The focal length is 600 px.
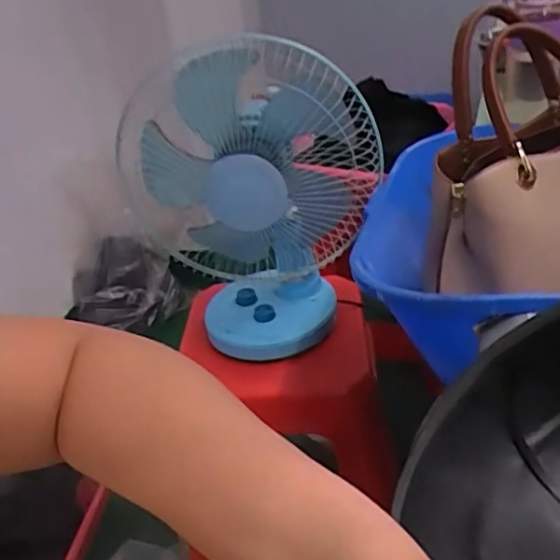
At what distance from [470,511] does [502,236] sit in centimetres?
34.5

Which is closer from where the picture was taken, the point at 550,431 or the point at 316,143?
the point at 550,431

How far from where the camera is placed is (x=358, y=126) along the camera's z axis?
2.246ft

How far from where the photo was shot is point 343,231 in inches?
29.97

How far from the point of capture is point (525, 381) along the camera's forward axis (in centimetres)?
31.6

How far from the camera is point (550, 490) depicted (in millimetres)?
303

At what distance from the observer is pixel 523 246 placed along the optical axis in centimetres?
59.5

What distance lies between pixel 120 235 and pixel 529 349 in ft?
4.997

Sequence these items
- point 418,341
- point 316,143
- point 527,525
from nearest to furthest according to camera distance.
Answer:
point 527,525
point 418,341
point 316,143

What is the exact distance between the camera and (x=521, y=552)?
0.290 meters

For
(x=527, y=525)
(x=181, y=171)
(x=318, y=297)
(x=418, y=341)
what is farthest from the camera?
(x=318, y=297)

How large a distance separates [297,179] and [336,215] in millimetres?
67

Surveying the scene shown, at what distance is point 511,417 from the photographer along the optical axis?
0.316 metres

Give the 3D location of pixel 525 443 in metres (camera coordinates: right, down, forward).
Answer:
(0.129, 0.086, 0.314)

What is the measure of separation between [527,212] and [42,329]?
453 millimetres

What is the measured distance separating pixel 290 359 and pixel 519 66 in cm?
51.3

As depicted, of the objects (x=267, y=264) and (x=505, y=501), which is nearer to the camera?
(x=505, y=501)

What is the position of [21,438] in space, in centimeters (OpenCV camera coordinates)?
(-13.6, 8.3, 31.5)

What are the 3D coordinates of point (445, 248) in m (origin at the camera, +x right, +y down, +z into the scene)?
(0.171, -0.032, 0.615)

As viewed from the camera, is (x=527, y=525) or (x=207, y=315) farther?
(x=207, y=315)

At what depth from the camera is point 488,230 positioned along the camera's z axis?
581 mm

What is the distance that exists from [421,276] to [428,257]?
0.090 ft

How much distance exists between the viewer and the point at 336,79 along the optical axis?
2.154 ft
